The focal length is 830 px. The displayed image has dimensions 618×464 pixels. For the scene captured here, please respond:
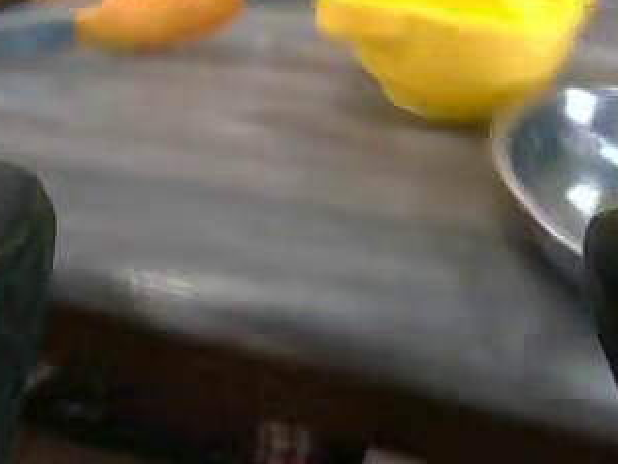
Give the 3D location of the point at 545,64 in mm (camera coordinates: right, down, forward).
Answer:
(98, -70, 342)

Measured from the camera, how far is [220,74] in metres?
0.384

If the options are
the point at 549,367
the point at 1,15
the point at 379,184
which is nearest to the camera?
the point at 549,367

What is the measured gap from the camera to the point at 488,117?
36.4cm

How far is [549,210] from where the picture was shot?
1.012ft

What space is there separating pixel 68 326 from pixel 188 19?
7.06 inches

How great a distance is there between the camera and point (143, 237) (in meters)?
0.278

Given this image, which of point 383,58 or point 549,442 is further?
point 383,58

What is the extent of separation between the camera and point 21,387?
91 mm

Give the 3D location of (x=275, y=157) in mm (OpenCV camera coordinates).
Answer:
(-14, -30, 331)

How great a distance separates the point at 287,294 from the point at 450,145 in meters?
0.125

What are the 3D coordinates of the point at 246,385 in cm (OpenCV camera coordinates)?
(-2.0, 4.9, 27.2)

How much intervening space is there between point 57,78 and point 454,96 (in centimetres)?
17.4

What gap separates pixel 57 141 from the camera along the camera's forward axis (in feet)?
1.044

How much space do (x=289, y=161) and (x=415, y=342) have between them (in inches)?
4.06

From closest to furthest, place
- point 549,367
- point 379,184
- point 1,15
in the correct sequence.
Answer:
point 549,367 → point 379,184 → point 1,15

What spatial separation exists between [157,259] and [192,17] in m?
0.165

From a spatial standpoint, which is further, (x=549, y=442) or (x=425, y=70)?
(x=425, y=70)

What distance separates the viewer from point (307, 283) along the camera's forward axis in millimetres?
270

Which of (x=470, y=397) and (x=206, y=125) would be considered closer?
(x=470, y=397)

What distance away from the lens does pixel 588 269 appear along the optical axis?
0.105 m

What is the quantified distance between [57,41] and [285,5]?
0.480ft

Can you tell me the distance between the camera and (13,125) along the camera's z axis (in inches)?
12.74
